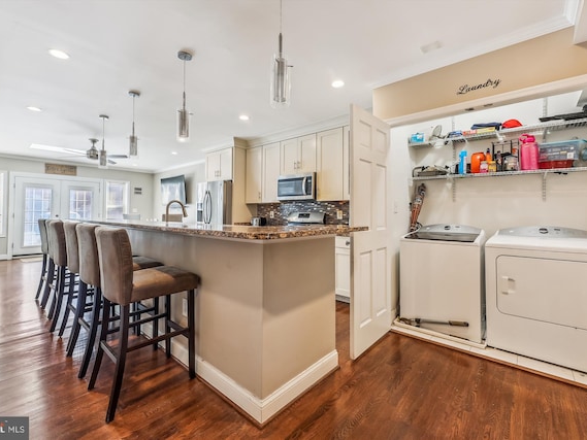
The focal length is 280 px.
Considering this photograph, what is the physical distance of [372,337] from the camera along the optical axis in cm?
244

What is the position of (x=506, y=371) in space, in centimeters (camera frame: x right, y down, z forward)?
(154, 110, 205)

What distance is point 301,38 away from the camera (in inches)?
82.6

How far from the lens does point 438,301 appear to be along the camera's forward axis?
103 inches

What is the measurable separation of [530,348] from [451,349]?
0.54 m

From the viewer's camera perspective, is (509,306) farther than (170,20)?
Yes

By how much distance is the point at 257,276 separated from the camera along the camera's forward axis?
154cm

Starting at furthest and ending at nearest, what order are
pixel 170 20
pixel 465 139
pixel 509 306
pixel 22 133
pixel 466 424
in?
pixel 22 133 → pixel 465 139 → pixel 509 306 → pixel 170 20 → pixel 466 424

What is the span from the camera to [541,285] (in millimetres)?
2143

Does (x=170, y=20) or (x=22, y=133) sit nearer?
(x=170, y=20)

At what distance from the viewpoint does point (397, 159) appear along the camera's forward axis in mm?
2919

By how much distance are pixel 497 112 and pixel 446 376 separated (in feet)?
8.57

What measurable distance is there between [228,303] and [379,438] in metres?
1.07

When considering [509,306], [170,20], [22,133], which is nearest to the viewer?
[170,20]

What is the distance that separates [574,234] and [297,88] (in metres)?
2.84

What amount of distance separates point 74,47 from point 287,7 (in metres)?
1.75

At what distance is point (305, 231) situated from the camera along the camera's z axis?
1413 millimetres

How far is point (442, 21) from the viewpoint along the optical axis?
1906mm

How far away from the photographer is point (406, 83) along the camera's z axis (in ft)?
8.46

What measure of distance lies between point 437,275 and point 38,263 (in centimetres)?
751

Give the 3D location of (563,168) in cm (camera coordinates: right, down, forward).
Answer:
(228, -44, 240)

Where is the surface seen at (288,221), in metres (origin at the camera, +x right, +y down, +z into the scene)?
(-0.09, 0.02, 4.77)

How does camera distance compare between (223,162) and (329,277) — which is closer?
(329,277)
